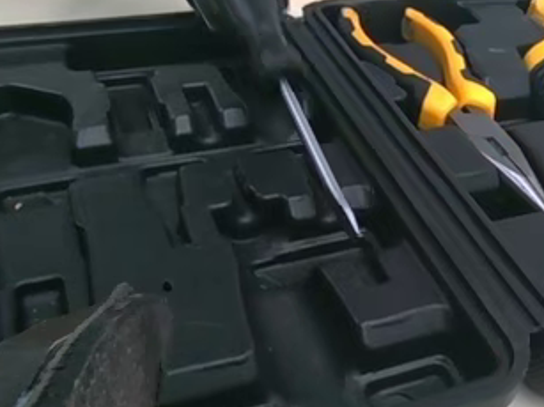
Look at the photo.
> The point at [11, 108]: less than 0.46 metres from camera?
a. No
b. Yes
b
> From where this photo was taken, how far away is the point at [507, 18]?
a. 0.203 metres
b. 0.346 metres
b
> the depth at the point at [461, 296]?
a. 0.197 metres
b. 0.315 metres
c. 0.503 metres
a
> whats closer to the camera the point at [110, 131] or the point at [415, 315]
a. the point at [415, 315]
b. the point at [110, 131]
a
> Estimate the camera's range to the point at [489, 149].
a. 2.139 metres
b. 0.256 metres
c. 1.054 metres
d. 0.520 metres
b
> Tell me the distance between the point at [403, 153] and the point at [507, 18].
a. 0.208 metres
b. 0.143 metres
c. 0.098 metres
b
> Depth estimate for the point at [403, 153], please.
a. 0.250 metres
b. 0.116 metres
a
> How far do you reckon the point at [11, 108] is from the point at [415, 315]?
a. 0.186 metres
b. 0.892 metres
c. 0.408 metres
a
